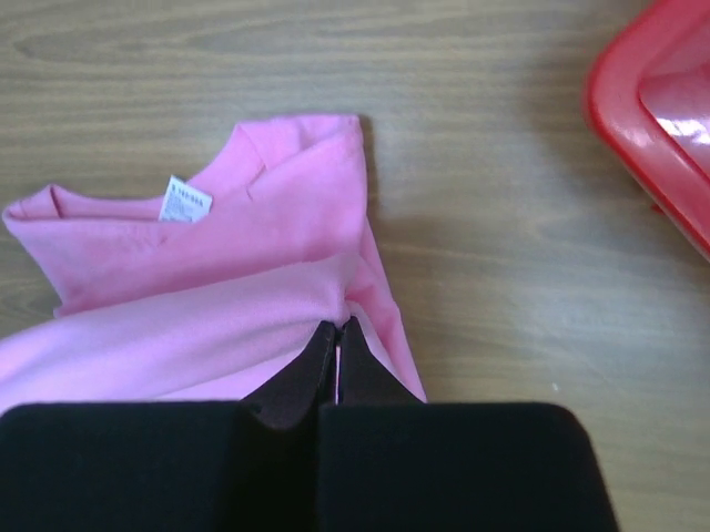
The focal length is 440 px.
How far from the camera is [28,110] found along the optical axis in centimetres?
26.7

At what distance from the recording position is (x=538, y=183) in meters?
0.22

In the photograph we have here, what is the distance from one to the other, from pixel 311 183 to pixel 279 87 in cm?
5.4

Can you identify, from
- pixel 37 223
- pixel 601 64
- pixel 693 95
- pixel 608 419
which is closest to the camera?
pixel 601 64

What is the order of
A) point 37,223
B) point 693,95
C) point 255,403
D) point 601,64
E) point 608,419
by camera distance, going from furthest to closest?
point 37,223 → point 608,419 → point 693,95 → point 601,64 → point 255,403

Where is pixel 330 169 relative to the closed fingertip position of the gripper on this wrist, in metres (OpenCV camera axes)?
(-0.009, -0.072, 0.082)

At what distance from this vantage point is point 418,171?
0.752 feet

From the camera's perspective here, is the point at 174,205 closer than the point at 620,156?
No

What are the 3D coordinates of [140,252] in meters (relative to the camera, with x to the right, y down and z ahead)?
(-0.137, -0.010, 0.273)

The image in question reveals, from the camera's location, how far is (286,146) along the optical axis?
0.23 meters

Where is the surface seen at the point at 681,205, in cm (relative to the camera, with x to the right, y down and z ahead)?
(10.6, -2.1, 14.1)

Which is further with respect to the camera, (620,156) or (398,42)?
(398,42)

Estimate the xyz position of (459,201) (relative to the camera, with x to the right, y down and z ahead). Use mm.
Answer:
(54, -35, 230)

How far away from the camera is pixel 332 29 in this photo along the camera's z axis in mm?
217

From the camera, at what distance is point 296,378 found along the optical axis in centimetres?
9.2

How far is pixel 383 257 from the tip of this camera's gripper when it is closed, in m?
0.10

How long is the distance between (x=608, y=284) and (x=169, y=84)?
0.864 ft

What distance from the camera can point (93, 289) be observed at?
288mm

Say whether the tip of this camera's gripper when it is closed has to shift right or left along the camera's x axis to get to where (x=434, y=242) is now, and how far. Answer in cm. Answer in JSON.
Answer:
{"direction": "right", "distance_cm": 4.8}

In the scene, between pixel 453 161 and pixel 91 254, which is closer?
pixel 453 161

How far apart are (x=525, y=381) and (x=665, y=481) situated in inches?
4.02

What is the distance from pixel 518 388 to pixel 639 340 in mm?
69

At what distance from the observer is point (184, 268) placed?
0.880 ft

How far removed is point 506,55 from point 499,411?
0.21 metres

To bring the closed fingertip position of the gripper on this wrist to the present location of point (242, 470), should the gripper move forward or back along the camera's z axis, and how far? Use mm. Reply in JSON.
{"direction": "back", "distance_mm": 111}

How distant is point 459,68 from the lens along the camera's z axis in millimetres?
210

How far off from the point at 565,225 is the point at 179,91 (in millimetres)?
222
